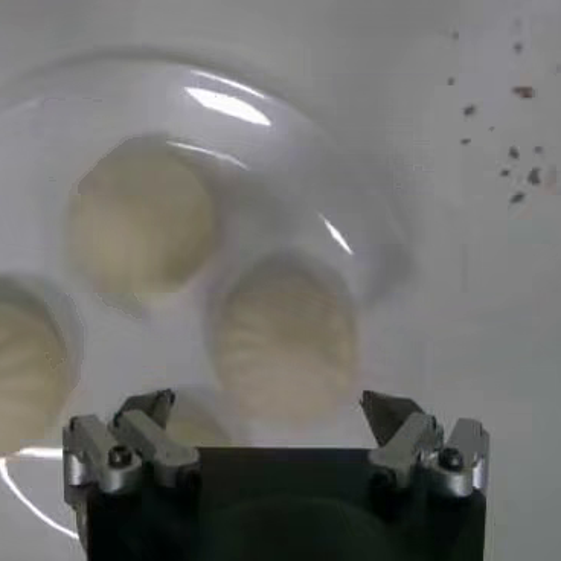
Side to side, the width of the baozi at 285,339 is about 8.3 centimetres.
